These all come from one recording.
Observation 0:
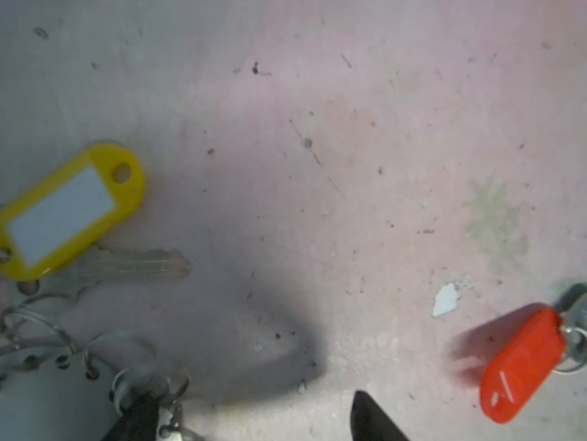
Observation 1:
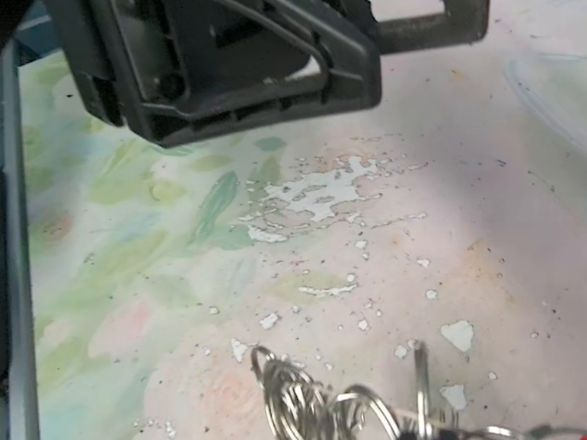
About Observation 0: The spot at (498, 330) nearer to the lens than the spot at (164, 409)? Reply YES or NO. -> NO
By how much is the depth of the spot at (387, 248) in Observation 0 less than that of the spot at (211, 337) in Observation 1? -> 10.3 inches
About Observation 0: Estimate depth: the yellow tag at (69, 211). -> 3.1 inches
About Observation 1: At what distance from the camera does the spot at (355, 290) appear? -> 14.1 inches
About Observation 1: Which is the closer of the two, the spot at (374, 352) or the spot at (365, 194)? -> the spot at (374, 352)
